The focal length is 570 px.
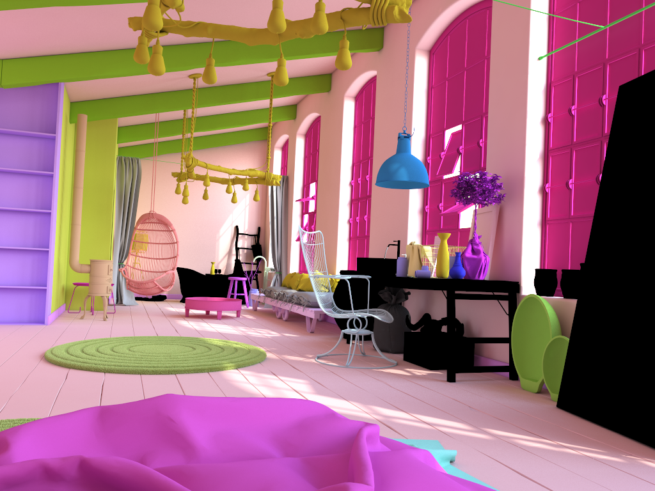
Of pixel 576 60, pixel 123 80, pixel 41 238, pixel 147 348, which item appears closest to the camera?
pixel 576 60

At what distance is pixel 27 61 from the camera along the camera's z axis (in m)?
6.17

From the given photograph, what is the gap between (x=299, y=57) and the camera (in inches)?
288

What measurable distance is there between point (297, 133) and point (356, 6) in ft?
15.9

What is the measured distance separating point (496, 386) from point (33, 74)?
18.7ft

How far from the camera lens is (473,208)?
12791 millimetres

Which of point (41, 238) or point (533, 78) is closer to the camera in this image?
point (533, 78)

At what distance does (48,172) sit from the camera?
6952 millimetres

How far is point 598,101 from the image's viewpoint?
430 cm

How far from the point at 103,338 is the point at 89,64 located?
310cm

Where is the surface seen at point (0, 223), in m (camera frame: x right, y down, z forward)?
(-4.01, -0.35, 6.97)

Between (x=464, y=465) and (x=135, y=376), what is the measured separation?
2.56 m

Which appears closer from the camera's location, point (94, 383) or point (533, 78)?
point (94, 383)

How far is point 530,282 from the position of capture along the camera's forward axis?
189 inches

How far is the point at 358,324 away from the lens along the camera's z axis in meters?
6.73

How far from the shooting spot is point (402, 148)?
5467mm

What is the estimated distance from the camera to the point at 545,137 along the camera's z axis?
4859mm

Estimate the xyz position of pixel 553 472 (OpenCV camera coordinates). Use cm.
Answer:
(100, 97, 251)

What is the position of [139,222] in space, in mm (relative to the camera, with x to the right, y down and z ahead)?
(-3022, -480, 9101)

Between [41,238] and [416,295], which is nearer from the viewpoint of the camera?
[416,295]

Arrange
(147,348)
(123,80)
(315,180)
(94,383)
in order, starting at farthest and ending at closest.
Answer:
(315,180) → (123,80) → (147,348) → (94,383)

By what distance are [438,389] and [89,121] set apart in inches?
264

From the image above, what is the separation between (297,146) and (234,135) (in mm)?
2318
